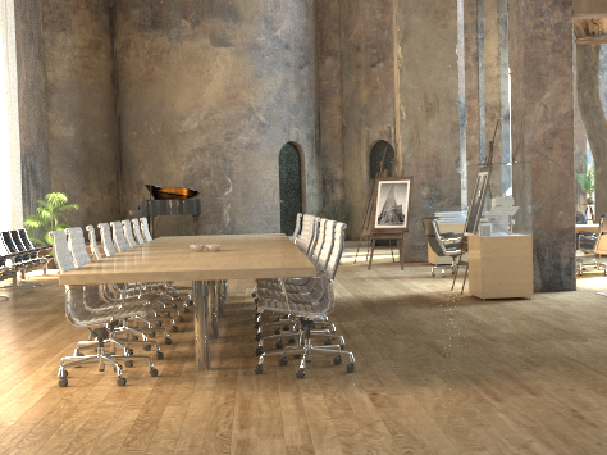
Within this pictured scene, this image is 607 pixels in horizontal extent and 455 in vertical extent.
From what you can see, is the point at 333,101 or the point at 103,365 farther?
the point at 333,101

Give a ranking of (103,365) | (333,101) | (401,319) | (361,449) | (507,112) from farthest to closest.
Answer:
(333,101) > (507,112) > (401,319) > (103,365) > (361,449)

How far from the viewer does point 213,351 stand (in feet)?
29.5

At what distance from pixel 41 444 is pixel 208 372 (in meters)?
2.31

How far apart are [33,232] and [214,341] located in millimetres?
15744

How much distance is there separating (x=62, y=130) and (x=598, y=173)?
12.7 m

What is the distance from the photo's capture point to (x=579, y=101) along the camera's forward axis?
2116cm

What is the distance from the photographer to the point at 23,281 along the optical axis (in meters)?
17.3

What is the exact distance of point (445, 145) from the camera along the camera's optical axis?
66.9 ft

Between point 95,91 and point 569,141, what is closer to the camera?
point 569,141

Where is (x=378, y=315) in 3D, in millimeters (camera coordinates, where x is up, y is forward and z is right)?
(-895, 11314, 760)

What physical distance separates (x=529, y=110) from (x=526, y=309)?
2.99m

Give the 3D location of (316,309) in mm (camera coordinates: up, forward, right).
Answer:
(-567, 7752, 96)

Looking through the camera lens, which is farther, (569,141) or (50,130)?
(50,130)

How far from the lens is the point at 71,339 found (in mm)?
10181

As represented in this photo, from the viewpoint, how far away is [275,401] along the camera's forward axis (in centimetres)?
663

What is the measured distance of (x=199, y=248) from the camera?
979 cm

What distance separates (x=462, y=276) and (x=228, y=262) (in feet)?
29.8

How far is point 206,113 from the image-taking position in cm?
2663

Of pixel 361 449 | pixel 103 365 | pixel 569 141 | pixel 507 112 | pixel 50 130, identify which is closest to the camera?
pixel 361 449

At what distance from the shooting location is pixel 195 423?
606cm

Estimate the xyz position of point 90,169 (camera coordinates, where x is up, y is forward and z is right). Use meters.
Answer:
(1.36, 27.38, -5.08)

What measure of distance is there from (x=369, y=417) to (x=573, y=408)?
1.13 metres
